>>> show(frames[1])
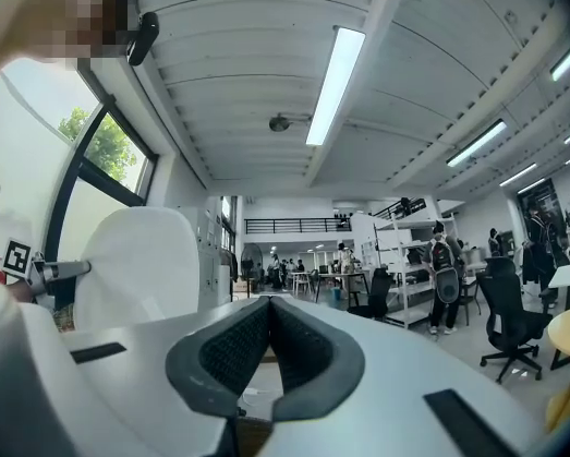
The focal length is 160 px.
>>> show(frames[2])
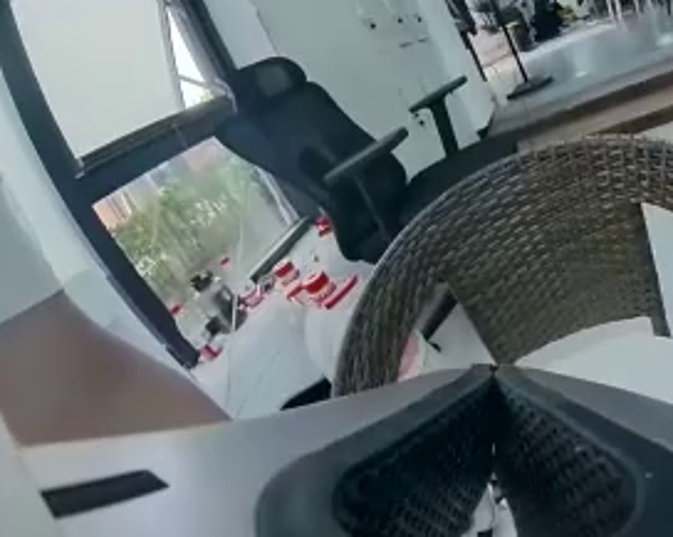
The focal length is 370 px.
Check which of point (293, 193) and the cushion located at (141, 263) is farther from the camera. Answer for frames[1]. Point (293, 193).
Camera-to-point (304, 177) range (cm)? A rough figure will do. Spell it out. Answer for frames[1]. Two hundred ninety-eight centimetres.
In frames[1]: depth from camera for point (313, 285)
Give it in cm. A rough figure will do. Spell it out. Five hundred four centimetres.
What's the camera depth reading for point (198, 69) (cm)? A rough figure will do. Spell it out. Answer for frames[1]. Ninety-eight centimetres.
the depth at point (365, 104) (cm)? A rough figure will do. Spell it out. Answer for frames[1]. One hundred forty-eight centimetres.
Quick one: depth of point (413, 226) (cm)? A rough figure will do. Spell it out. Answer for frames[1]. Two hundred eighty-eight centimetres.
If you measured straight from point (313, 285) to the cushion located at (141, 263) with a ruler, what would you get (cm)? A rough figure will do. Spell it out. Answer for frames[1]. Five hundred eighteen centimetres.
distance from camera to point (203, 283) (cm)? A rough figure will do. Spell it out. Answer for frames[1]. One hundred fifty-eight centimetres.
